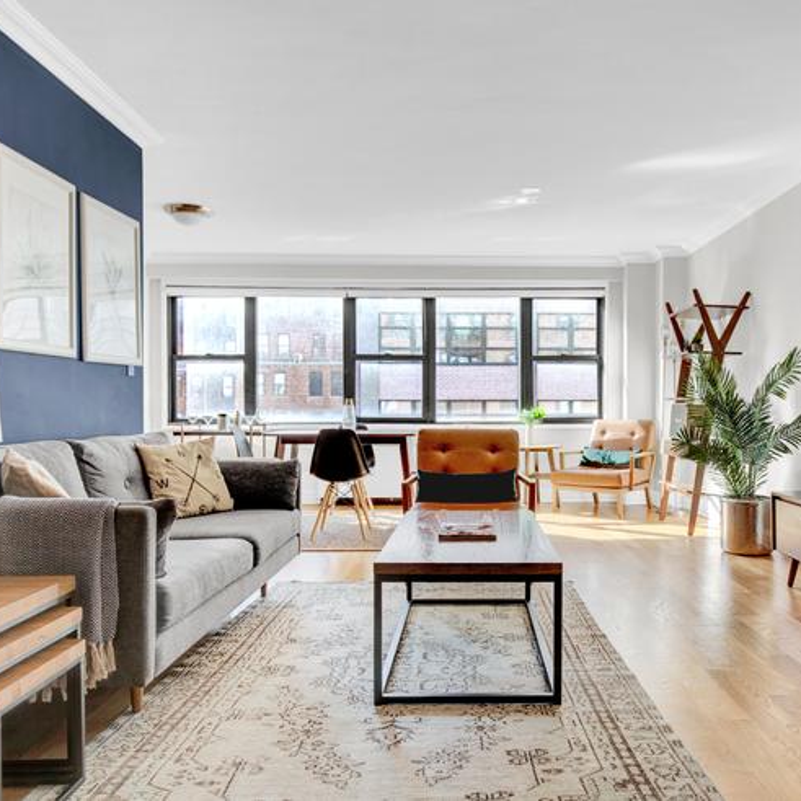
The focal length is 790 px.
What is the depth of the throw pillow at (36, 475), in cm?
250.0
